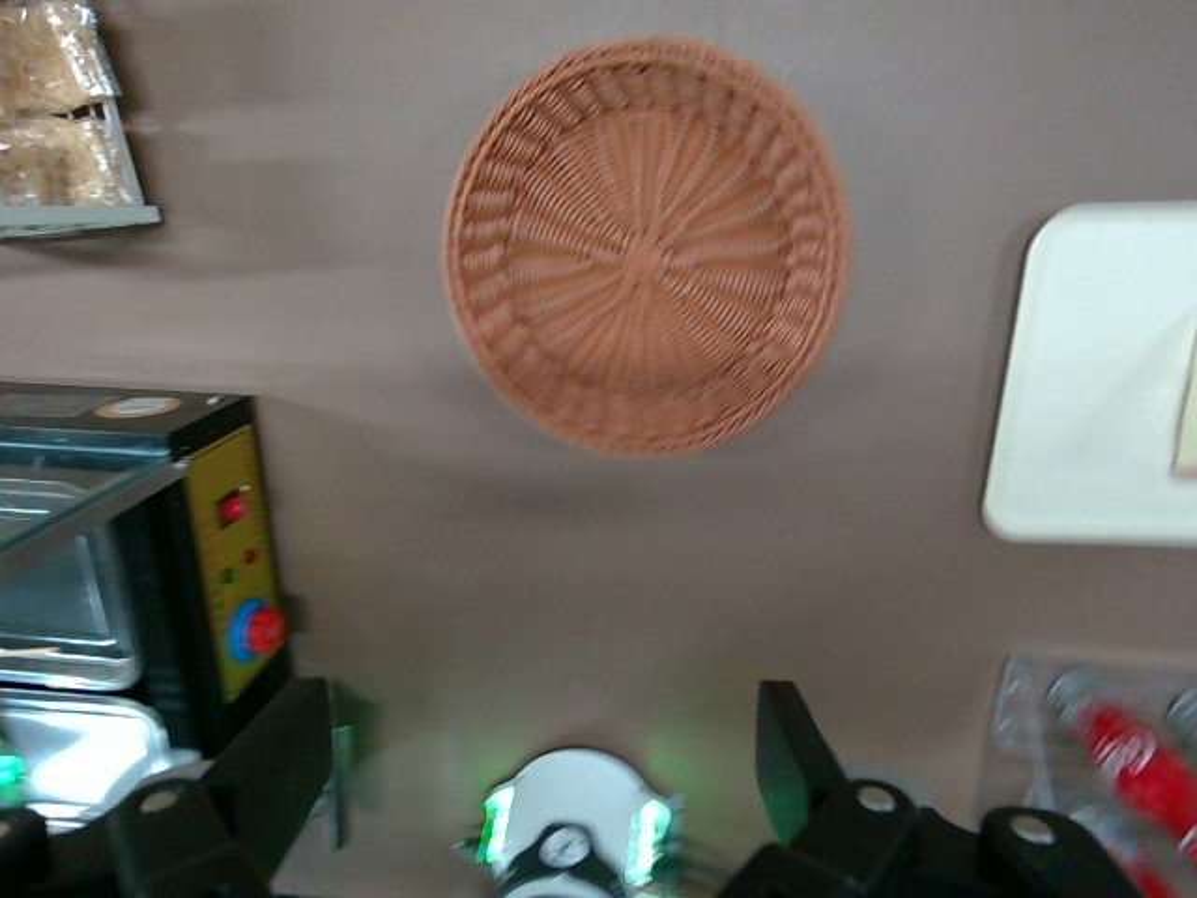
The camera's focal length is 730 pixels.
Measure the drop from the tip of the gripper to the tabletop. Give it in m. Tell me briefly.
The tool tip's height over the tabletop is 0.460 m.
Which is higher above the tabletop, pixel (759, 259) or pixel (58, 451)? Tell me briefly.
The one that's higher is pixel (58, 451).
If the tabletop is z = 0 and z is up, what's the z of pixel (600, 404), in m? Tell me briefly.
Measured up from the tabletop, pixel (600, 404) is at 0.026 m.
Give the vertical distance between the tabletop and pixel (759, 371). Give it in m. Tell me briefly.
Measured up from the tabletop, pixel (759, 371) is at 0.036 m.
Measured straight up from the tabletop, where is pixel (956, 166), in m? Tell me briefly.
Measured up from the tabletop, pixel (956, 166) is at 0.000 m.
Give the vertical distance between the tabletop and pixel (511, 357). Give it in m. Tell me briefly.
Pixel (511, 357) is 0.034 m above the tabletop.
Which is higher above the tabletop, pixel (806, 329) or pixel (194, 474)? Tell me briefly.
The one that's higher is pixel (194, 474).
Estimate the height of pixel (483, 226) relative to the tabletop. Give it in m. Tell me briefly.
Relative to the tabletop, the height of pixel (483, 226) is 0.035 m.
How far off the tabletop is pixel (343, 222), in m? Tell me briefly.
Relative to the tabletop, the height of pixel (343, 222) is 0.000 m.
